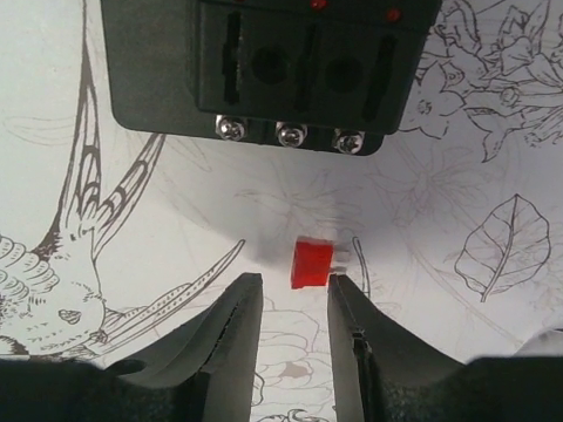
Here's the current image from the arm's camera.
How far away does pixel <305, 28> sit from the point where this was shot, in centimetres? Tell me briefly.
9.1 cm from the camera.
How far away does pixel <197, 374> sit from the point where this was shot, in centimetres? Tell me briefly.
6.9 cm from the camera.
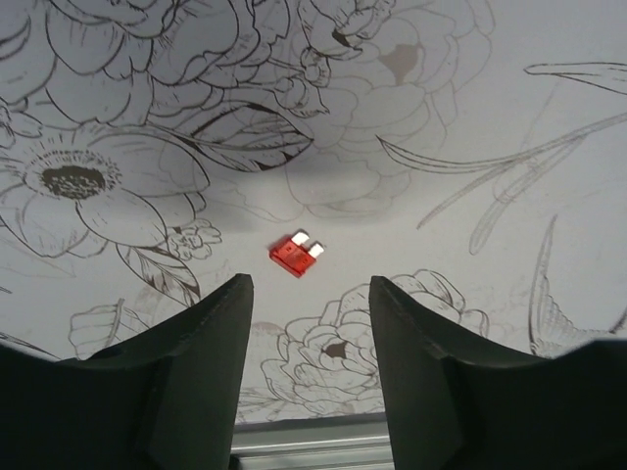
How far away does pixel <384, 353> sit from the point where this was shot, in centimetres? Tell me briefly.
10.9 cm from the camera.
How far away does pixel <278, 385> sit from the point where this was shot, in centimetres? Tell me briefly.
23.6 cm from the camera.
